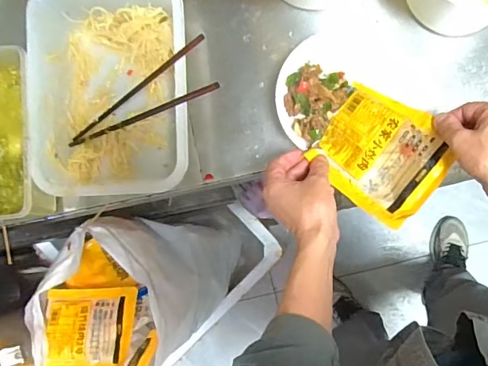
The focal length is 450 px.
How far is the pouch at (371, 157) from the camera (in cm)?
55.1
